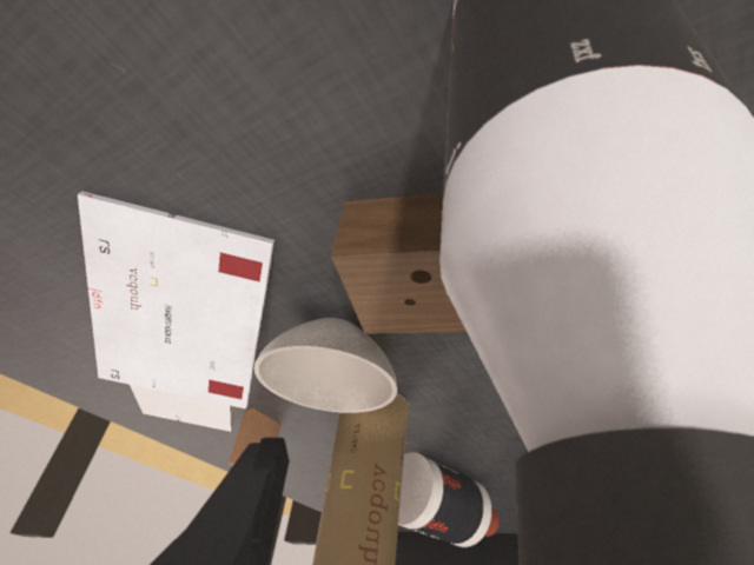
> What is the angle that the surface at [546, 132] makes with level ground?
90 deg
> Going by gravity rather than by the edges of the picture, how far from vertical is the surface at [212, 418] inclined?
90 deg
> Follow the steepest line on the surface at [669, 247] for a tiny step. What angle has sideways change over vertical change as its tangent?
23 deg
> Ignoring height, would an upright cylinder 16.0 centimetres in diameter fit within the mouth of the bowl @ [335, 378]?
No
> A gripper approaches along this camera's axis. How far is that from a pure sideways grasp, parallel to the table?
38 deg
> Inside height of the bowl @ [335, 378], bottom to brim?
3.0 centimetres
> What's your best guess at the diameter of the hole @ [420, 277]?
0.9 centimetres
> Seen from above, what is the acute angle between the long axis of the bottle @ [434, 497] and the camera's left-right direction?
45 deg
